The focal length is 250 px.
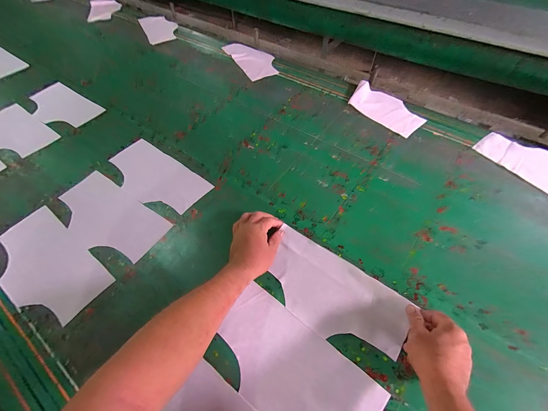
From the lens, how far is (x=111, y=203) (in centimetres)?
60.2

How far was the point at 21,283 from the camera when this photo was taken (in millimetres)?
527

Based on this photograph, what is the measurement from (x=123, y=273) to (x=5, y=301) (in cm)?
24.6

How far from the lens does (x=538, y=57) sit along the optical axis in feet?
3.536

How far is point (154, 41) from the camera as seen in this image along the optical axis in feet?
3.789

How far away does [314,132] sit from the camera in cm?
75.0

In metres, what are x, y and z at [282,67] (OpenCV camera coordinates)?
(0.033, -0.558, 0.992)

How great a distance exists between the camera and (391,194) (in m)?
0.617

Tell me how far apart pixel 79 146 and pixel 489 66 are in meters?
1.786

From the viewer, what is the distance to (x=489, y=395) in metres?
0.400

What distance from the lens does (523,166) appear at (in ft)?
2.172

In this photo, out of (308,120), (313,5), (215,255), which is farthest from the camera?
(313,5)

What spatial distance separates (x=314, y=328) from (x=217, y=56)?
1087 mm

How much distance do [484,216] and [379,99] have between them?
0.479 metres

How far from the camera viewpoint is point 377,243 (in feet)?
1.795

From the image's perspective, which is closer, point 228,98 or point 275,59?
point 228,98

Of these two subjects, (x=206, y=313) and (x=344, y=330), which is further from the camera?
(x=344, y=330)

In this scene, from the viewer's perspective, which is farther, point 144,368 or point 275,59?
point 275,59

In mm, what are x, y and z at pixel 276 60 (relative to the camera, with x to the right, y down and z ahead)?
(10, -611, 1032)

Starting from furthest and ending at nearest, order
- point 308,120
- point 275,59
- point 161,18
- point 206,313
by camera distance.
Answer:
point 161,18
point 275,59
point 308,120
point 206,313

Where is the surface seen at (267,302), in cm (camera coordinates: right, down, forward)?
(-1.3, 18.8, 47.9)

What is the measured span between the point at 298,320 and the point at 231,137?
53.7cm

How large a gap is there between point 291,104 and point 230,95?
220 millimetres
